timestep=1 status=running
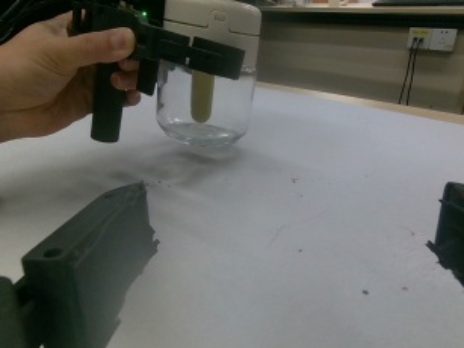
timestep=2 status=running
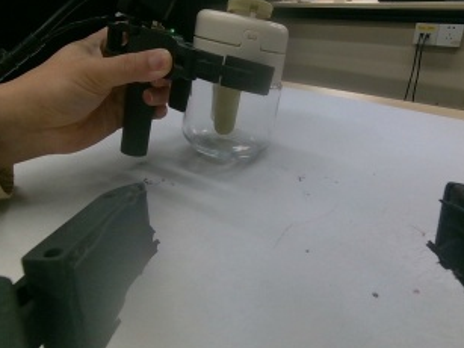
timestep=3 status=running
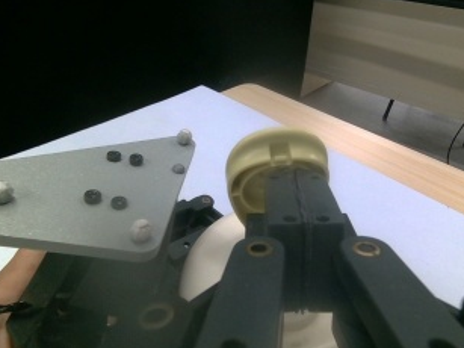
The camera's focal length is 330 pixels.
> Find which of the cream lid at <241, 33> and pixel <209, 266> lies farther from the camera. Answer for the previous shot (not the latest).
the cream lid at <241, 33>
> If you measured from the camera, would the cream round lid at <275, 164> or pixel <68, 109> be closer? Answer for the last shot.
the cream round lid at <275, 164>
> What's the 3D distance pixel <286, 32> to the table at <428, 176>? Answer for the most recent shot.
36.0 inches
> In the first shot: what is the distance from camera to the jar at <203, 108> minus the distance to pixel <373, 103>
-9.3 inches
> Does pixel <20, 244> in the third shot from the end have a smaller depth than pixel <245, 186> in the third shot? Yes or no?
no
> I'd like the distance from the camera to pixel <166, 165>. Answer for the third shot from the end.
12.8 inches
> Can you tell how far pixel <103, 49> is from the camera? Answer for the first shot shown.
8.9 inches
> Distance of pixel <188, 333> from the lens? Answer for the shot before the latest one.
6.4 inches
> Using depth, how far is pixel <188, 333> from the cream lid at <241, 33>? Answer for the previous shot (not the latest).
8.2 inches
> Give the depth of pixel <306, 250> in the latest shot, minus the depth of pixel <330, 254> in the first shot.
-5.0 inches
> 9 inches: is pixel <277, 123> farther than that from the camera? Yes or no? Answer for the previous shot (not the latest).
yes
